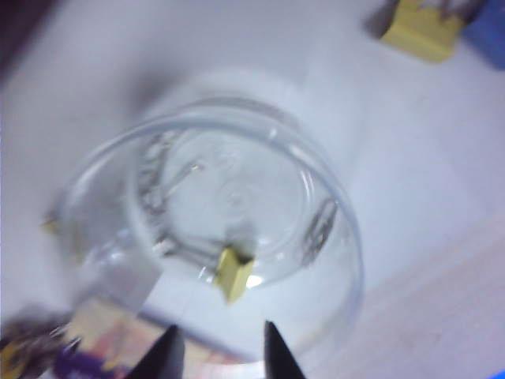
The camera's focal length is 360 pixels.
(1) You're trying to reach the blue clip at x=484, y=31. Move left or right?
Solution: right
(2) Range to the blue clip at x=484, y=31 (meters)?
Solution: about 0.127 m
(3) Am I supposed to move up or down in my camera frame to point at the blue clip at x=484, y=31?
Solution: up
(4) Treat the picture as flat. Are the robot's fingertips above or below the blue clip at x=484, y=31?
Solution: below
